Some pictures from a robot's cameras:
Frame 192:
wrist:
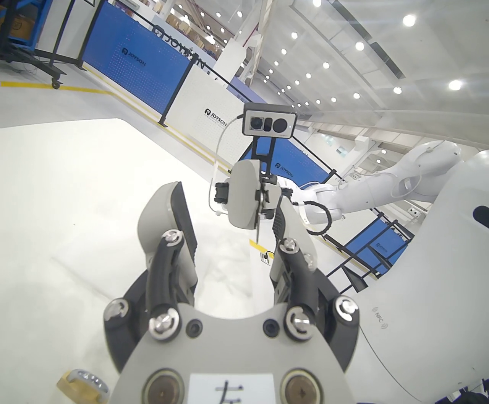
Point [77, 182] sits 33 cm from the camera.
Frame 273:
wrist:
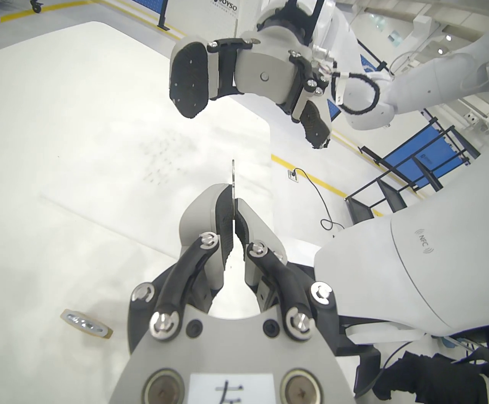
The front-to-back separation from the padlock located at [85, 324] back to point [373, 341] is 21 cm.
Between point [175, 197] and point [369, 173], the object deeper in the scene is point [369, 173].
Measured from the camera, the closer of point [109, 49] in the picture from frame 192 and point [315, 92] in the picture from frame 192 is point [109, 49] in the picture from frame 192.
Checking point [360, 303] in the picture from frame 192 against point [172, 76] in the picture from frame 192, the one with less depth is point [360, 303] in the picture from frame 192.
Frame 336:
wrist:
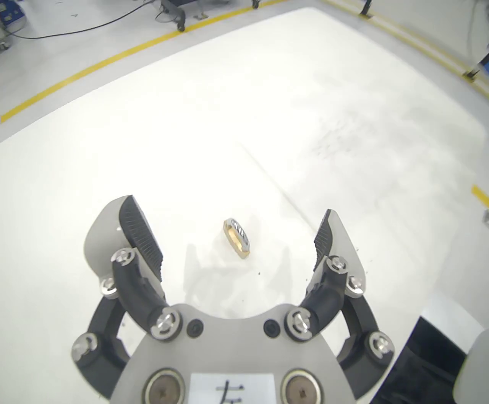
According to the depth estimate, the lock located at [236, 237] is 21 cm from the camera.
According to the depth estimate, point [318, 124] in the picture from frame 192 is 649 cm from the camera.
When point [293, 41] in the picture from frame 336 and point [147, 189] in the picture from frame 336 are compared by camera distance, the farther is point [293, 41] in the picture from frame 336.
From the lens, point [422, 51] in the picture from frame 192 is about 299 cm away.
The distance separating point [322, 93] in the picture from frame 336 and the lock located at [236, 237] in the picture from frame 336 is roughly 33 cm.
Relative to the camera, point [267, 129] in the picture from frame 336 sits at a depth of 30 cm.
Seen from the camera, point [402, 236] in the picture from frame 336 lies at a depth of 25 cm.
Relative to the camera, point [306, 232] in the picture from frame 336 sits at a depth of 24 cm.
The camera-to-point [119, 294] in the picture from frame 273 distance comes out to 19 cm.
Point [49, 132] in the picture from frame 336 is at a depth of 28 cm.
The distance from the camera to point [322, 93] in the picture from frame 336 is 35 cm.
